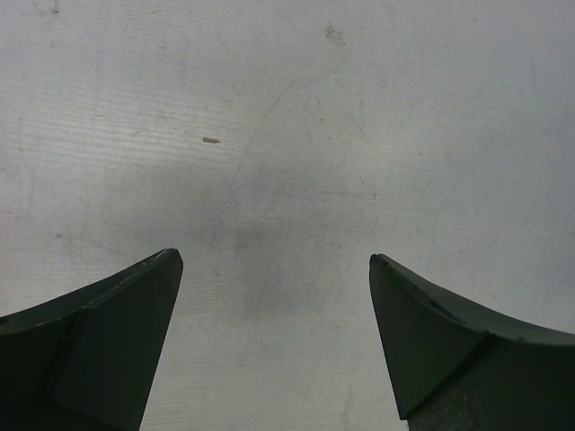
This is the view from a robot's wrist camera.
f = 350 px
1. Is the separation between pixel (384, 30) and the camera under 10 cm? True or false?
false
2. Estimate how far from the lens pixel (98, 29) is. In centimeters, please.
Estimated at 23.0 cm.
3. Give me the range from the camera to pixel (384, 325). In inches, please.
Close to 5.0 in.
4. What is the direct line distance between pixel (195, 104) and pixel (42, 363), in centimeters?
approx 21.9 cm
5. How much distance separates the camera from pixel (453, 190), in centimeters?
I'd say 33.5 cm.
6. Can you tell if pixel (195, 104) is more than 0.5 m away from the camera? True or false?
false
